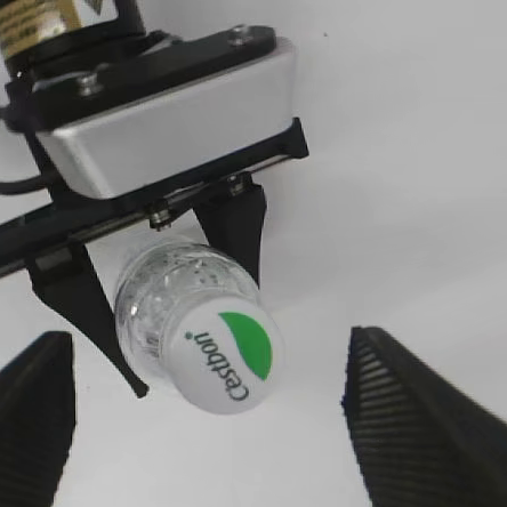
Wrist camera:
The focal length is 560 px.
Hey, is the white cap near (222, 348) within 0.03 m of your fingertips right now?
Yes
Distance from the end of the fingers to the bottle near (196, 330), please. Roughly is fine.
2 cm
